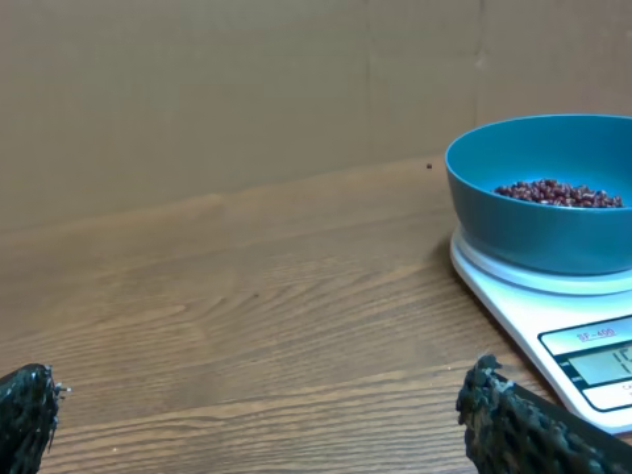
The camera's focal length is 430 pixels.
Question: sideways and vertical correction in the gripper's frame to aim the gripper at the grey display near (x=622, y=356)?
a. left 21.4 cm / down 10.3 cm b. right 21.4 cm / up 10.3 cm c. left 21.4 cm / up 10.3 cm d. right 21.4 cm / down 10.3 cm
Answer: d. right 21.4 cm / down 10.3 cm

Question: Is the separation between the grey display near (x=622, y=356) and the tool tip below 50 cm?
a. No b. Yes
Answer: b. Yes

